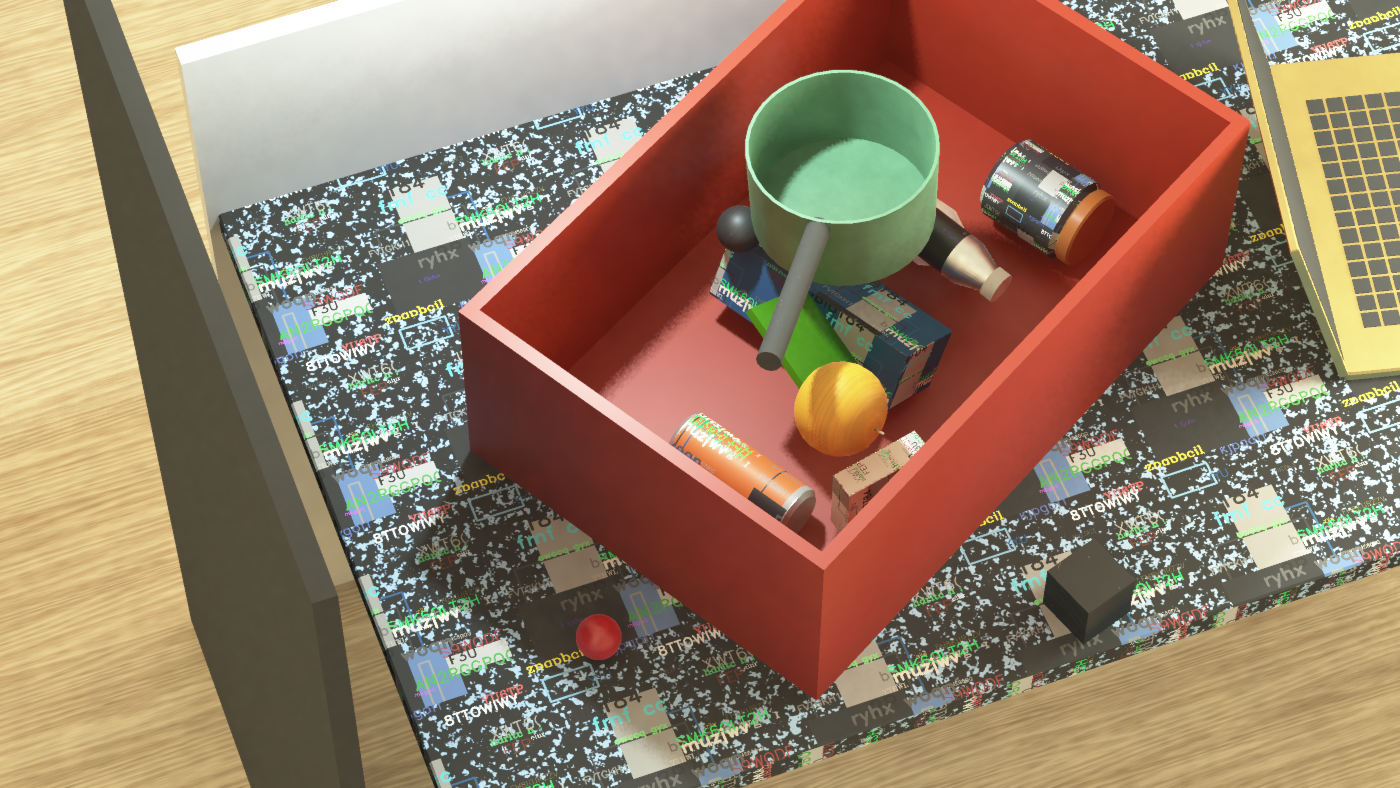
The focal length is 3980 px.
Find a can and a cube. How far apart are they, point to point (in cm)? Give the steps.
Can: at (745, 470), depth ≈ 350.1 cm
Cube: at (1088, 591), depth ≈ 343.6 cm
Gap across the image ≈ 31.3 cm
Depth gap = 350.1 − 343.6 = 6.5 cm
Straight-line distance = √(gap across the image² + depth gap²) = √(31.3² + 6.5²) = 32.0 cm
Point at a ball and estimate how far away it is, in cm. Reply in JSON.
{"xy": [737, 229], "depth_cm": 355.0}
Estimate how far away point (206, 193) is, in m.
3.688
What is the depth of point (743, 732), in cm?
342.1
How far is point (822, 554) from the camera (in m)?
3.262
